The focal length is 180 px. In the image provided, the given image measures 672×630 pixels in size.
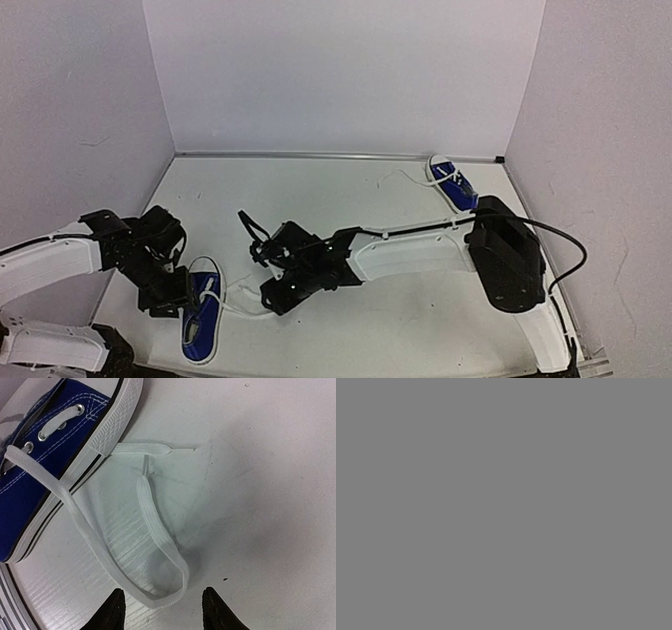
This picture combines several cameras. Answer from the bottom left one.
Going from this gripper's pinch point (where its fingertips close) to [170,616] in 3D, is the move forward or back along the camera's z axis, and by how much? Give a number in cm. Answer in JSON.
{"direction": "forward", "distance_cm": 2.3}

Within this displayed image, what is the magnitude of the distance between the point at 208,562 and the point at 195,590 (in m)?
0.022

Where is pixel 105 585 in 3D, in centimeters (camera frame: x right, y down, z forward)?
(-4.7, 6.5, 13.1)

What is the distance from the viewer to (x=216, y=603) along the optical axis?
7.3cm

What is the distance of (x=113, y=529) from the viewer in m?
0.136

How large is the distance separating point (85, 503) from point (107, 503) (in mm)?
22

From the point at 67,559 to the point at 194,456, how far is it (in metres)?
0.139

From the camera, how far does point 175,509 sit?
0.127 m

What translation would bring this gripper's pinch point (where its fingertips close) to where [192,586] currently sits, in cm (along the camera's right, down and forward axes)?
(1.8, 0.7, 2.3)

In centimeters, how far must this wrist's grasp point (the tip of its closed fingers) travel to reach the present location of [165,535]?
4.4

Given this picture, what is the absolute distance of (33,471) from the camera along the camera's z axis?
9.9 centimetres

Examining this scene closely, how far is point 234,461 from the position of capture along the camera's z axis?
0.123 meters

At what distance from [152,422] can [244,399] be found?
0.083 m

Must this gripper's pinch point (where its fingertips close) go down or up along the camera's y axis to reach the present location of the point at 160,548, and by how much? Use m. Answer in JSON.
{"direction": "up", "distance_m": 0.020}

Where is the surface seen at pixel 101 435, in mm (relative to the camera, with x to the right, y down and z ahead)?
(-47, -51, 124)

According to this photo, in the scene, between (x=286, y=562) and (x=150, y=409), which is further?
(x=150, y=409)

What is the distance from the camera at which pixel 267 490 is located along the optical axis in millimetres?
115

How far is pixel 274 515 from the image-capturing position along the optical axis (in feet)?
0.365

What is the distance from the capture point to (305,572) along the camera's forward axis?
0.327ft

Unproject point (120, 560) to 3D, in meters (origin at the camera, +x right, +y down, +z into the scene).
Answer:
(-0.033, 0.043, 0.131)

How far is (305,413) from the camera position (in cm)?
11.3

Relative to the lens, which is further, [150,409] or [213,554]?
[150,409]

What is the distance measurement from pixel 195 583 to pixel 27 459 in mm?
143

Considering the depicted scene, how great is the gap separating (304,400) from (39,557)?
30.3 cm
